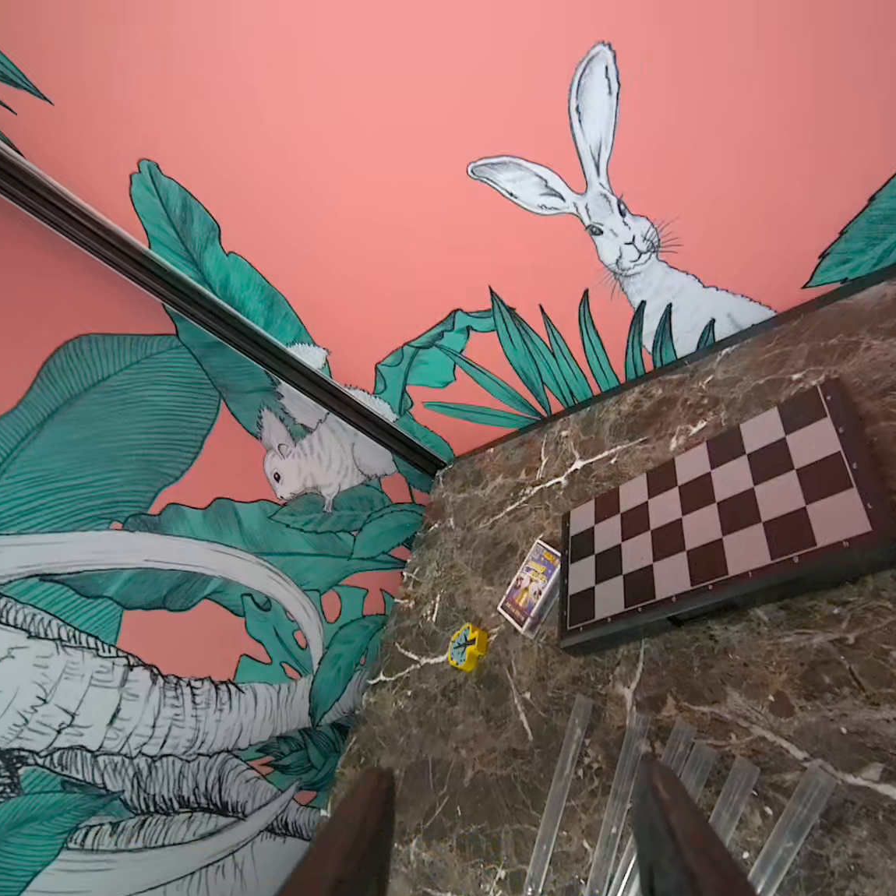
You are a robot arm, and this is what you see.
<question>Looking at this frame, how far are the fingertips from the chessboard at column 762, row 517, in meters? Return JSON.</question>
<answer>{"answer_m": 0.359}</answer>
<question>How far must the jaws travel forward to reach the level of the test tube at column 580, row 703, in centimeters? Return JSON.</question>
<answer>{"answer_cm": 27.1}</answer>
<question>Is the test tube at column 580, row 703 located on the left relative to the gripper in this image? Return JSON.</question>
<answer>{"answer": false}</answer>
